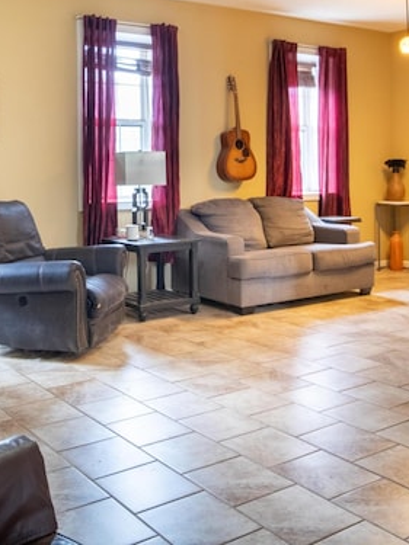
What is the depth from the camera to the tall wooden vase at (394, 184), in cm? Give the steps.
Edge pixels: (395, 172), (395, 201)
Actual size across the view ≈ 34.3 cm
Apparent size = 201 − 172 = 29 px
Focal length ≈ 640 px
Depth = focal length × actual size ÷ apparent size = 640 × 34.3 ÷ 29 = 757.0 cm
